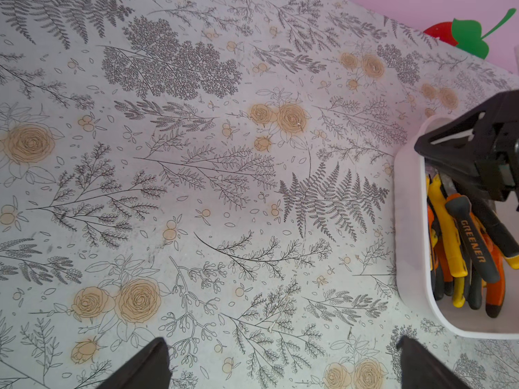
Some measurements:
Prompt: Tell me how far the end effector's fingertips are from the pliers at <469, 246>. Answer in a sentence.
Response: The separation between the fingertips and the pliers at <469, 246> measures 26.2 centimeters.

